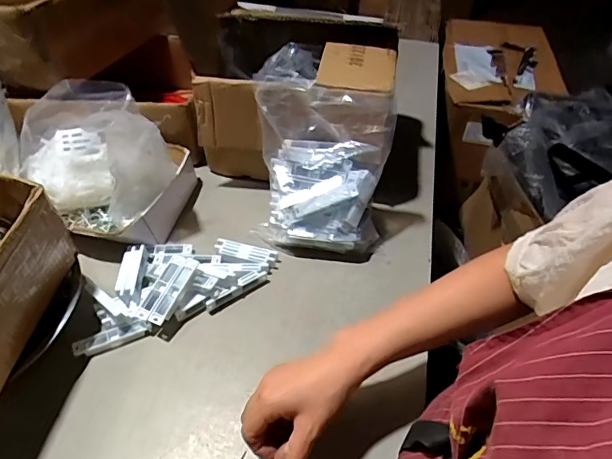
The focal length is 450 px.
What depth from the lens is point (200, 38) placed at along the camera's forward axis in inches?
25.84

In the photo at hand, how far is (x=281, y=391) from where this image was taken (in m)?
0.441

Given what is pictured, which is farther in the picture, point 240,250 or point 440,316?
point 240,250

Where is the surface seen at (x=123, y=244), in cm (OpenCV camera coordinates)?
(-26.4, 2.2, 66.1)

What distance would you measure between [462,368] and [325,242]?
13.40 inches

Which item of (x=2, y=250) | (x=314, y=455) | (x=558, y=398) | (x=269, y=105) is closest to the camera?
(x=558, y=398)

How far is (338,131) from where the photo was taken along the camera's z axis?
25.78 inches

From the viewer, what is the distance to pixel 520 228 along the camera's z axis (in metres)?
0.882

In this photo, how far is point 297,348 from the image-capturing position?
23.25 inches

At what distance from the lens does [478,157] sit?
3.961ft

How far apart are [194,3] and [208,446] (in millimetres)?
576

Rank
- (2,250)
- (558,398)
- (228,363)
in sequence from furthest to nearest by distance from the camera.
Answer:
(228,363)
(2,250)
(558,398)

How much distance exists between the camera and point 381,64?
70.3 cm

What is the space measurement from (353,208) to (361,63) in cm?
23.1

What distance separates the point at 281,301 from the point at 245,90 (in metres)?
0.304

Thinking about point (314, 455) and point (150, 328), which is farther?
point (150, 328)

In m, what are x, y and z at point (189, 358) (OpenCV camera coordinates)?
(-0.147, 0.163, 0.575)

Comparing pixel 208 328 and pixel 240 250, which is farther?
pixel 240 250

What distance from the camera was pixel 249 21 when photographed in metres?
0.737

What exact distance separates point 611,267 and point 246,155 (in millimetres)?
551

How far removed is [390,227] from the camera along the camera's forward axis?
0.731 meters

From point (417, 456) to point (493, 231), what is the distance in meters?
0.790

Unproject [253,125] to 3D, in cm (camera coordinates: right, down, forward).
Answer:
(-7.9, -15.8, 68.5)
